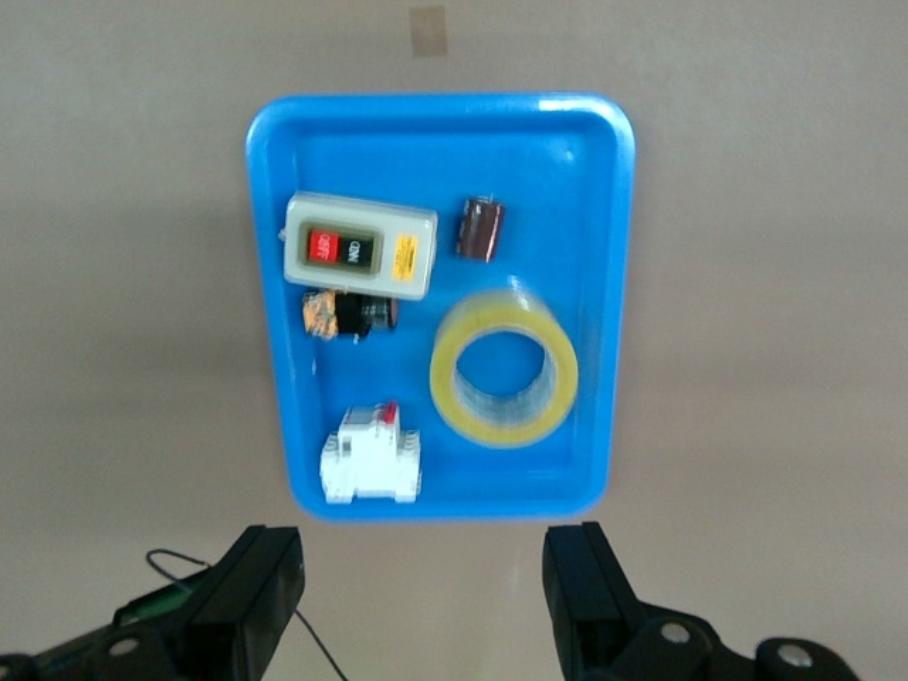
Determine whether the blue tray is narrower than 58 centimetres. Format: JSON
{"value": true}
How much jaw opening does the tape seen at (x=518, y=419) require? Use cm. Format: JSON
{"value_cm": 10.7}
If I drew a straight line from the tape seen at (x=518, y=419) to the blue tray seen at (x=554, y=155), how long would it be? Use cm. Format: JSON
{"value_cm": 19.9}
